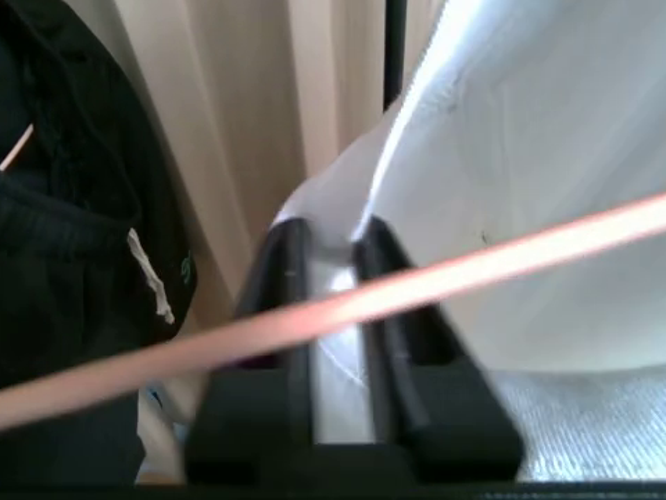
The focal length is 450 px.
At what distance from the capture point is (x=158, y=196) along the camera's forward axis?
1.628 ft

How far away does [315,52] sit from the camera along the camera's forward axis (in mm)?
646

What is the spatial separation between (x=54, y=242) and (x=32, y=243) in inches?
0.57

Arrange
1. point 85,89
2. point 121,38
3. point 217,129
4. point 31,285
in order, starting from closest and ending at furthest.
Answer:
point 31,285
point 85,89
point 121,38
point 217,129

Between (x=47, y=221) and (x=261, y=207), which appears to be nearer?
(x=47, y=221)

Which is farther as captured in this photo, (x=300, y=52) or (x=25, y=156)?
(x=300, y=52)

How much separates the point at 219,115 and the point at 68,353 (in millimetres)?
461

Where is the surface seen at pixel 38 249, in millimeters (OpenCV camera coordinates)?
(-190, 0, 272)

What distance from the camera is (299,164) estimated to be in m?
0.783

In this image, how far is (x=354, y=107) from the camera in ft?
2.445

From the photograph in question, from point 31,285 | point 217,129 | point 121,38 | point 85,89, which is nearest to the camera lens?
point 31,285

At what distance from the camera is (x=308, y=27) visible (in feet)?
2.018

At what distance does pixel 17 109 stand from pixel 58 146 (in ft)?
0.151

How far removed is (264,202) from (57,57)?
0.506m

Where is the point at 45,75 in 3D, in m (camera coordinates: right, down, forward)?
(-0.232, -0.141, 0.340)

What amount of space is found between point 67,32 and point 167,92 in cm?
17.2

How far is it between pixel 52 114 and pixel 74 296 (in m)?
0.162

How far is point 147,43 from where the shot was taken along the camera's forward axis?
1.711ft

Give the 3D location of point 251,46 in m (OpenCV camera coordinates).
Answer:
(-0.112, -0.278, 0.607)

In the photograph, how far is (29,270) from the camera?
0.267m

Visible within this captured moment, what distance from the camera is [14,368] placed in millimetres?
254

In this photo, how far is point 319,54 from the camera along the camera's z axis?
65.2 cm

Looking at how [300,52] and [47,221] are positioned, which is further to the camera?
[300,52]
